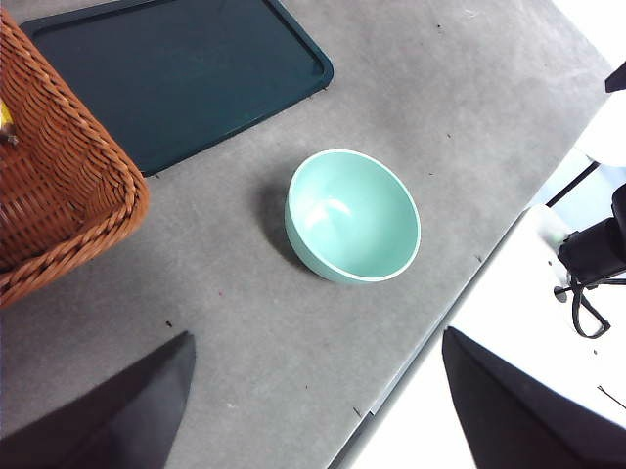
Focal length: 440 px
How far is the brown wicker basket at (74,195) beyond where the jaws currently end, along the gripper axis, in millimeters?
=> approximately 197 mm
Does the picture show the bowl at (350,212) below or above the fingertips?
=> above
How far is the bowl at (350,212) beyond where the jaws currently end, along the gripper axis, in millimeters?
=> approximately 296 mm
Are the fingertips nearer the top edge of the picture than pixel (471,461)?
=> yes
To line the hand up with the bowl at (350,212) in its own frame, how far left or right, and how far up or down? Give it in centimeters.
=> 2.7 cm to the right, 5.6 cm down
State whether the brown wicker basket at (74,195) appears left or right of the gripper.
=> left
